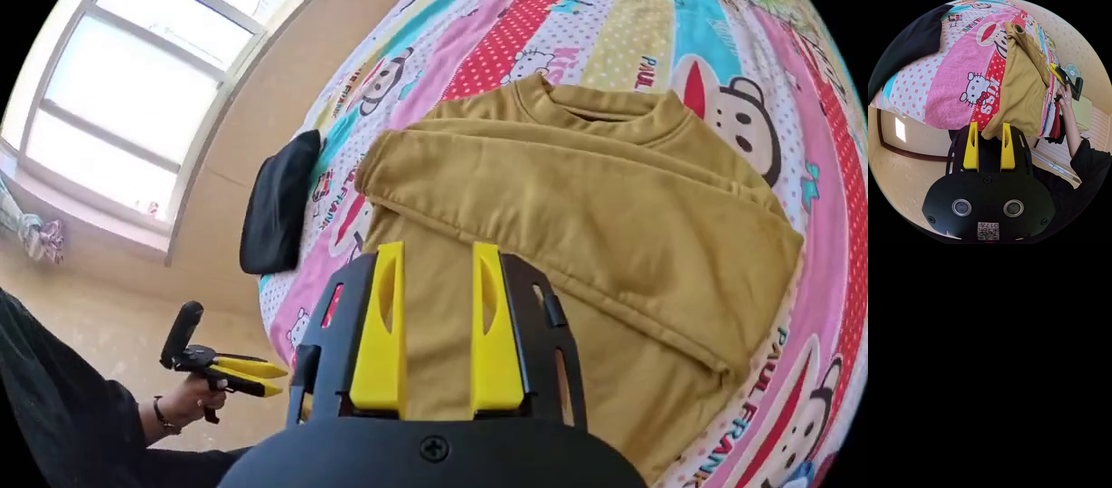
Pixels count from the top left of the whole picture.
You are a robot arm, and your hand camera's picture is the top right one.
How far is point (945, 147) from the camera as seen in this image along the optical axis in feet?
2.686

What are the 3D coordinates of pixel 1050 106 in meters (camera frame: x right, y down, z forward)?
(0.626, -0.195, 0.591)

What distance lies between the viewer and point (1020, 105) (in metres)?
0.278

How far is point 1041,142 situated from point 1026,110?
10.006 ft

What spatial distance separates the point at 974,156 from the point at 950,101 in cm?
14.1

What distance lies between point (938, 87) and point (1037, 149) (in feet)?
11.447

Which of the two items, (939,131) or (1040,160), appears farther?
(1040,160)

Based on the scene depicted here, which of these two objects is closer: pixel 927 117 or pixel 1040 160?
pixel 927 117

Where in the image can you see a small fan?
[1072, 70]

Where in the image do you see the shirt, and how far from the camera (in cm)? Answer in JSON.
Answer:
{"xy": [1020, 96], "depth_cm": 25.7}

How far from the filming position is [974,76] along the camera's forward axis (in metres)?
0.160

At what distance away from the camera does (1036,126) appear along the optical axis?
0.427 meters

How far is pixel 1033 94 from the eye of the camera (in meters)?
0.335

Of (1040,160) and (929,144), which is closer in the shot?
(929,144)

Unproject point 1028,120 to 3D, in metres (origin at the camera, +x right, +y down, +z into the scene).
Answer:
(0.191, -0.020, 0.338)

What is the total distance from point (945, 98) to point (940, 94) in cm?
1.4

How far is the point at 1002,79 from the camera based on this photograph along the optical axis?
21.3 cm

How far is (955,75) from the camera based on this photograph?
133 mm

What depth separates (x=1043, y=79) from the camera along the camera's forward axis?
0.365 m
